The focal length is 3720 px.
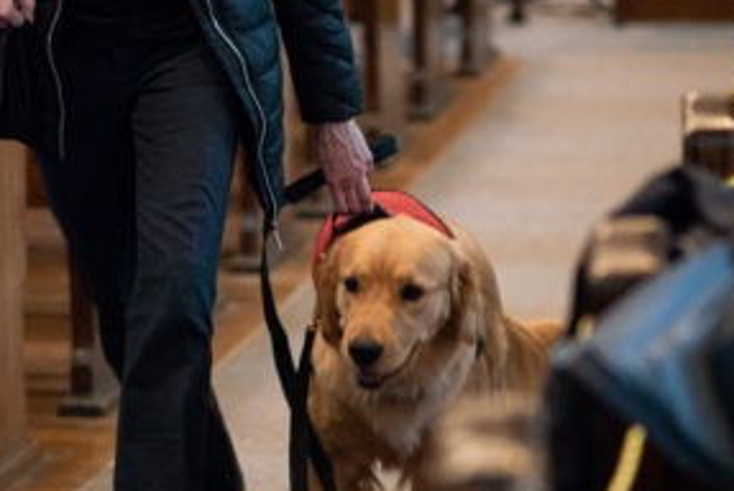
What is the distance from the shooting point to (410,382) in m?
5.46

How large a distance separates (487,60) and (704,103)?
10.8 metres

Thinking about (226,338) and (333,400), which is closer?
(333,400)

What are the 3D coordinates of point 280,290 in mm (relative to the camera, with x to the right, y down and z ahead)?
(-214, 110, 9143)

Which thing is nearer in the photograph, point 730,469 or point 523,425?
point 523,425

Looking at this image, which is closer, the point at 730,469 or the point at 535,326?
the point at 730,469

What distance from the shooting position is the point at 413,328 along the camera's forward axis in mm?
5312

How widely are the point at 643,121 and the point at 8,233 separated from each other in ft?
19.1

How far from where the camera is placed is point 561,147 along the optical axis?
11906mm

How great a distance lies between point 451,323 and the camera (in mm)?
5486

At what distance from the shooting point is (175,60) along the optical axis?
17.0ft

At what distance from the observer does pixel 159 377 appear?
16.6ft

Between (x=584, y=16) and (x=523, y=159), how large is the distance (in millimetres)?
4663

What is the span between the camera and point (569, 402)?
9.07 ft

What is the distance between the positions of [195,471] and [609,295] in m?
2.63

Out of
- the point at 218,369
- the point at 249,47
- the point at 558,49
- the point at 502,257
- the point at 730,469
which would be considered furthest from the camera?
the point at 558,49

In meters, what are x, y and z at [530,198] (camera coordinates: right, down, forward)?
(0.47, -0.14, 10.75)

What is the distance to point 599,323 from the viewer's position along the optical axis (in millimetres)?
2568

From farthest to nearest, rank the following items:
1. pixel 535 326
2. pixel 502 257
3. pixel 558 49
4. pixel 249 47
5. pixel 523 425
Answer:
pixel 558 49 → pixel 502 257 → pixel 535 326 → pixel 249 47 → pixel 523 425

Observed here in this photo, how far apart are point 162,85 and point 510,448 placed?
3.07 metres

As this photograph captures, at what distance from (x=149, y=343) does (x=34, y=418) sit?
8.66 feet

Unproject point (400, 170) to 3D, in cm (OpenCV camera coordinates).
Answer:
(10, -23, 1143)

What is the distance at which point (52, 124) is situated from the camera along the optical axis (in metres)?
5.20
